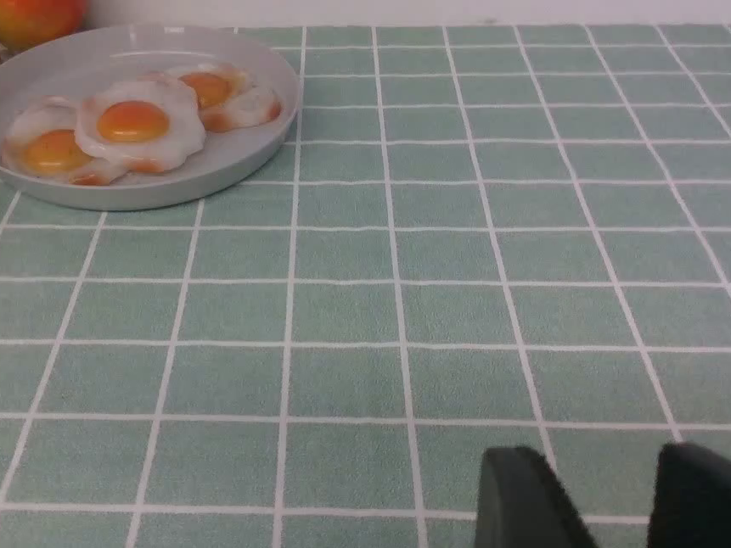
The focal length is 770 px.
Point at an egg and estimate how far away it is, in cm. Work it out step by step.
Pixel: (133, 123)
Edge pixels: (76, 141), (198, 114)
Size in pixels = sqrt((198 - 76)**2 + (141 - 114)**2) = 125 px
True size ~ 7.0 cm
Distance from the camera = focal length * true size / size in pixels = 770 * 7.0 / 125 = 43.1 cm
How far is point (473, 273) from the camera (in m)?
0.35
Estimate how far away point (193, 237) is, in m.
0.38
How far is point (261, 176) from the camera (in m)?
0.41
